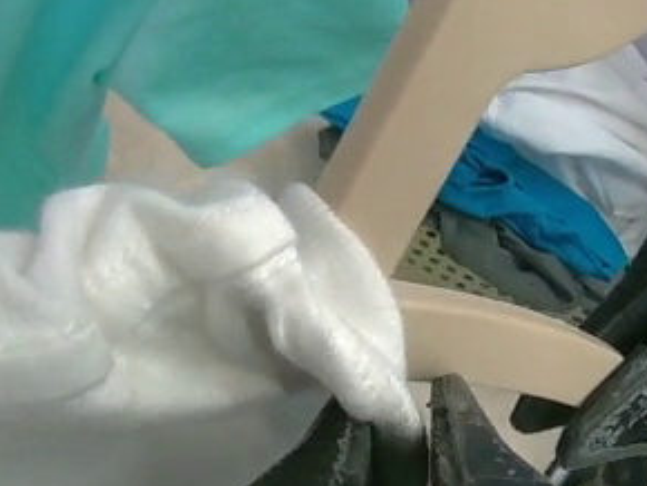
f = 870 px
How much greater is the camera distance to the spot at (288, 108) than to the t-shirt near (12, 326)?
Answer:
0.307 m
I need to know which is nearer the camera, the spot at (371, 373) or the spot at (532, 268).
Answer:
the spot at (371, 373)
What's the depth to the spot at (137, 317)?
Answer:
0.126 m
